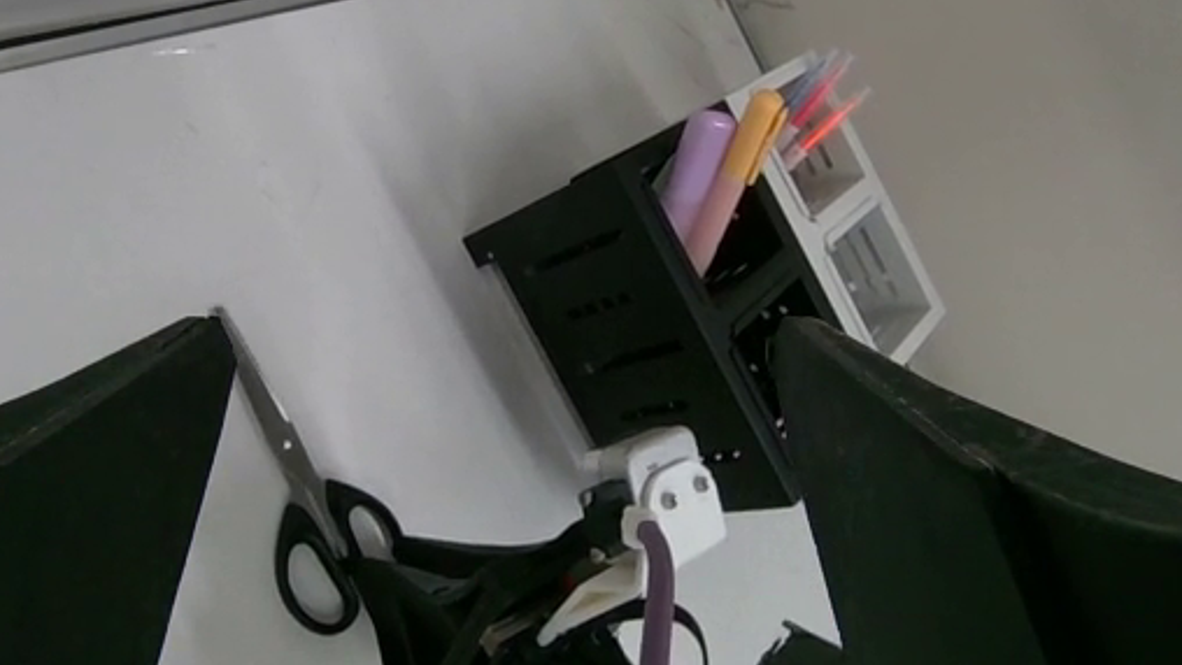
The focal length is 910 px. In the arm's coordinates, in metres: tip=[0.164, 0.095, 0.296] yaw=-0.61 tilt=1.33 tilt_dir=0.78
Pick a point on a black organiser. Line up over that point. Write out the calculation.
Black organiser: at (652, 345)
Going straight down, the gripper lands at: (95, 494)
Error right in the image ≈ 0.229 m
Error up in the image ≈ 0.079 m
Image right, in the arm's axes = (cos(yaw), sin(yaw)) = (cos(-0.61), sin(-0.61)) = (0.820, -0.573)
Image up, in the arm's axes = (-sin(yaw), cos(yaw)) = (0.573, 0.820)
Move = error right × image right + error up × image up = 0.229 × (0.820, -0.573) + 0.079 × (0.573, 0.820) = (0.233, -0.066) m
Goal = tip + move = (0.164, 0.095) + (0.233, -0.066) = (0.397, 0.029) m
Length of the move = √(0.233² + (-0.066)²) = 0.242 m
Lined up before moving (within 0.02 m)? 0.242 ≥ 0.02, so no
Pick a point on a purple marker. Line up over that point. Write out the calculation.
Purple marker: at (708, 131)
Going straight down, the gripper lands at: (95, 494)
Error right in the image ≈ 0.214 m
Error up in the image ≈ 0.168 m
Image right, in the arm's axes = (cos(yaw), sin(yaw)) = (cos(-0.61), sin(-0.61)) = (0.820, -0.573)
Image up, in the arm's axes = (-sin(yaw), cos(yaw)) = (0.573, 0.820)
Move = error right × image right + error up × image up = 0.214 × (0.820, -0.573) + 0.168 × (0.573, 0.820) = (0.272, 0.015) m
Goal = tip + move = (0.164, 0.095) + (0.272, 0.015) = (0.436, 0.110) m
Length of the move = √(0.272² + 0.015²) = 0.272 m
Lined up before moving (within 0.02 m)? 0.272 ≥ 0.02, so no
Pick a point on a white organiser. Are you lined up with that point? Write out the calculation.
White organiser: at (834, 198)
Going straight down, the gripper lands at: (95, 494)
Error right in the image ≈ 0.351 m
Error up in the image ≈ 0.179 m
Image right, in the arm's axes = (cos(yaw), sin(yaw)) = (cos(-0.61), sin(-0.61)) = (0.820, -0.573)
Image up, in the arm's axes = (-sin(yaw), cos(yaw)) = (0.573, 0.820)
Move = error right × image right + error up × image up = 0.351 × (0.820, -0.573) + 0.179 × (0.573, 0.820) = (0.390, -0.054) m
Goal = tip + move = (0.164, 0.095) + (0.390, -0.054) = (0.554, 0.041) m
Length of the move = √(0.390² + (-0.054)²) = 0.394 m
Lined up (within 0.02 m)? 0.394 ≥ 0.02, so no
